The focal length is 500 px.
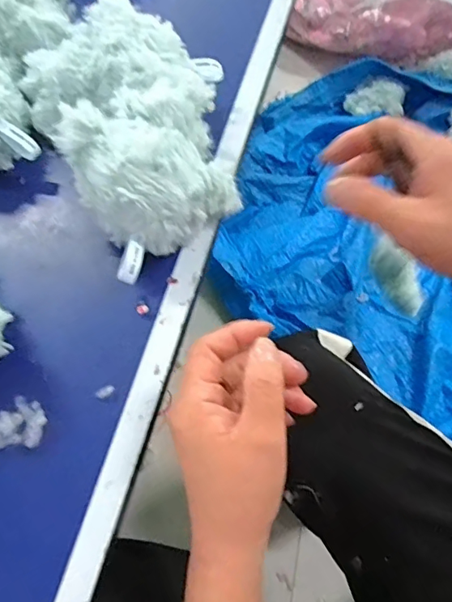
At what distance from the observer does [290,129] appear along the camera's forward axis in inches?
41.70

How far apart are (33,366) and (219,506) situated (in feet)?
0.55

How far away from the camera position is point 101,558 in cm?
29.1

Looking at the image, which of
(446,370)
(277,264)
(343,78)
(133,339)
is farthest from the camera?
(343,78)

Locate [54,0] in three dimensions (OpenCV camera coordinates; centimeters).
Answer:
(-15.1, -26.5, 45.6)

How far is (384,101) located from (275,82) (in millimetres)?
251

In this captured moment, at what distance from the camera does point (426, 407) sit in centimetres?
85.2

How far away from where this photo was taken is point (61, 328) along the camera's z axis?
1.212 ft

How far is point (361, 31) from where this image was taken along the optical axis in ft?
3.66

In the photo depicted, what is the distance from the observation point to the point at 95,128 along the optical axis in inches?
12.94

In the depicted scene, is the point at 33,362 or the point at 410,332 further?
the point at 410,332

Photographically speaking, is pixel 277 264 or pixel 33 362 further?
pixel 277 264

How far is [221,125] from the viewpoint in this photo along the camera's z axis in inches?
17.11

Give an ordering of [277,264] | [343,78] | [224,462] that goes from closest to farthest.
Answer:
[224,462] < [277,264] < [343,78]

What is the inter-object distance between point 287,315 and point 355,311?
0.16 metres

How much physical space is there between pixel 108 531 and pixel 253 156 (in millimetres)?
844

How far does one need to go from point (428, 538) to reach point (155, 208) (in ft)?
1.05

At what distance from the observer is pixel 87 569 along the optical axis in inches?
11.31

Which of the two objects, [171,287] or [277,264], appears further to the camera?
[277,264]

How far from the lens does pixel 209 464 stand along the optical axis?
265mm

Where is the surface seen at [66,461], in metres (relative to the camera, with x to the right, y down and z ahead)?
(-0.107, 0.107, 0.328)

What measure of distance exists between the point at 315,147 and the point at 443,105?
0.952 feet

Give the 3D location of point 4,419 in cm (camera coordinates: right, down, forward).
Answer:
(-14.1, 7.6, 31.6)
